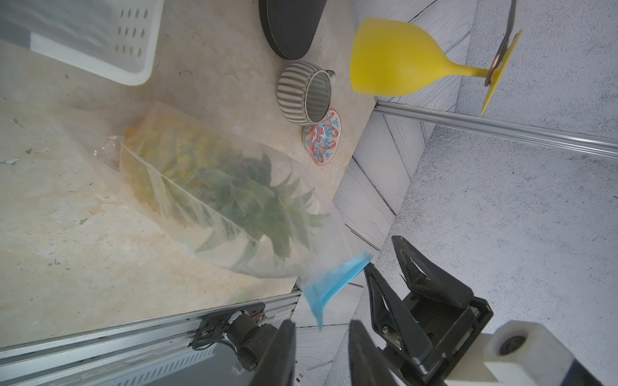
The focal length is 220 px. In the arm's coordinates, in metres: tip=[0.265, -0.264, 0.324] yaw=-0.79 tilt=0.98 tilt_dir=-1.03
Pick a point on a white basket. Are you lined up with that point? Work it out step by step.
White basket: at (99, 35)
Spot straight below the gripper: (80, 149)
Error right in the image ≈ 0.060 m
Error up in the image ≈ 0.089 m
Image right, in the arm's axes = (cos(yaw), sin(yaw)) = (cos(-0.79), sin(-0.79)) = (0.704, -0.710)
Image up, in the arm's axes = (-sin(yaw), cos(yaw)) = (0.710, 0.704)
Move = error right × image right + error up × image up = 0.060 × (0.704, -0.710) + 0.089 × (0.710, 0.704) = (0.105, 0.020) m
Goal = tip + move = (0.265, -0.264) + (0.105, 0.020) = (0.370, -0.244) m
Distance to move = √(0.105² + 0.020²) = 0.107 m
Lined up (within 0.02 m)? 0.107 ≥ 0.02, so no
